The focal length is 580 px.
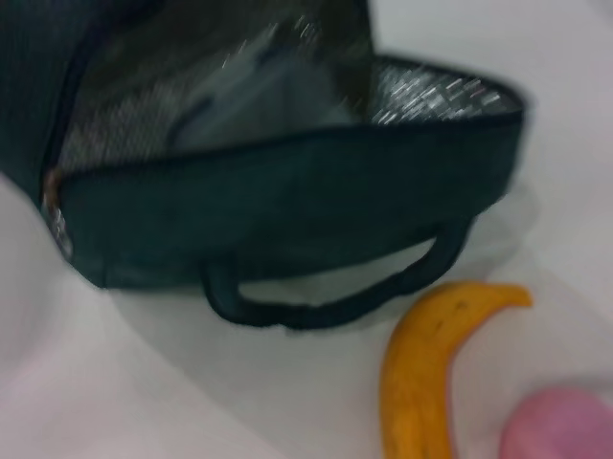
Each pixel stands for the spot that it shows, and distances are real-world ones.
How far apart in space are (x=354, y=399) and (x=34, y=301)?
210mm

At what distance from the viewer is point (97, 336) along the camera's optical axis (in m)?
0.36

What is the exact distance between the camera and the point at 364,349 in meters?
0.35

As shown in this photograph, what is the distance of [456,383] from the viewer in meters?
0.34

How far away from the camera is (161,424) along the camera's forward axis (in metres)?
0.33

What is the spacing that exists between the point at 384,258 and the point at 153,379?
160 mm

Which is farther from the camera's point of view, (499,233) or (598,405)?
(499,233)

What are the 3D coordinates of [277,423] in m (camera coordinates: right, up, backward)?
(-0.020, -0.109, -0.329)

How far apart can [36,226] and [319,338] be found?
0.21m

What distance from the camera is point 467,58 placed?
47.2 cm

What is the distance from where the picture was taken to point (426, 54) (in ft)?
1.56

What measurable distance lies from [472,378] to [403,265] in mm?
80

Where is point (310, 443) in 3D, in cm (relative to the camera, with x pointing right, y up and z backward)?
(-0.1, -11.8, -32.3)

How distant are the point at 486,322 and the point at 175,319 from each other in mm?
191

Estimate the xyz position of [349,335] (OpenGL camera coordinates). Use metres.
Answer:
(0.022, -0.064, -0.355)

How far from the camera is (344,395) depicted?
33.6cm

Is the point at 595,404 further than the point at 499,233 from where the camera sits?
No

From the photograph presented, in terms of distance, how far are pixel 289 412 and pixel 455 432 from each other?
94 millimetres

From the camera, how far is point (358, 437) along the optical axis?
32.4 cm

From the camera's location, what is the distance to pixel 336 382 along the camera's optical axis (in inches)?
13.38
